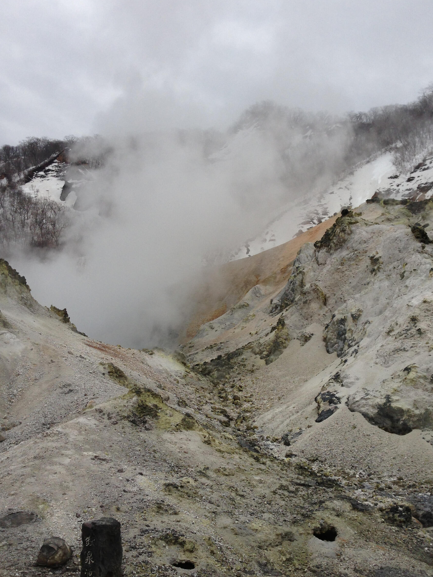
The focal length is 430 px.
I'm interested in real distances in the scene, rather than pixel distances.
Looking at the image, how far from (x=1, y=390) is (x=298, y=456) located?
11.8m

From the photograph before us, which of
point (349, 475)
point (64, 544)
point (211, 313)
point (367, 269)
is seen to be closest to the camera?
point (64, 544)

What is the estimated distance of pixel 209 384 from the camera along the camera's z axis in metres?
30.9

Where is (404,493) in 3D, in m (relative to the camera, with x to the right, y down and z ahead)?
(5.53, 6.03, 12.48)

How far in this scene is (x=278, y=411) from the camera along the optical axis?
21.8 metres

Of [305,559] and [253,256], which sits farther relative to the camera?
[253,256]

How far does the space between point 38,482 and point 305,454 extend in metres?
9.99

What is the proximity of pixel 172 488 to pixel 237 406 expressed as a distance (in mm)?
14921

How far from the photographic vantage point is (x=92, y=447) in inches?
488

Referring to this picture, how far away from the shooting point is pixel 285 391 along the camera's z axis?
25.3m

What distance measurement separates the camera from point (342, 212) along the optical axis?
122 feet

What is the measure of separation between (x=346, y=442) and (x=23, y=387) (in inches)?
507

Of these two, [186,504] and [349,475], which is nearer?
[186,504]

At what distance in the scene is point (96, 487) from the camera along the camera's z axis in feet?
33.2

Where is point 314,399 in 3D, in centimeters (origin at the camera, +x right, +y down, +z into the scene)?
(463, 524, 2014)

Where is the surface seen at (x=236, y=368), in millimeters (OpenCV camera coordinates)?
(1519, 6075, 32490)

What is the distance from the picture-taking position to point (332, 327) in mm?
27520

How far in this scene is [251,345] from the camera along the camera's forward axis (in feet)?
112

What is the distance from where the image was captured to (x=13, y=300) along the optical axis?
2600 centimetres

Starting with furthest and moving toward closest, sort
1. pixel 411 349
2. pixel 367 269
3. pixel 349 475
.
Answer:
pixel 367 269, pixel 411 349, pixel 349 475

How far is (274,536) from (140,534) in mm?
3082

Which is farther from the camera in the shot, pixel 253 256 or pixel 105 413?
pixel 253 256

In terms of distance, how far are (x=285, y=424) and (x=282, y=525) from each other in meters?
9.63
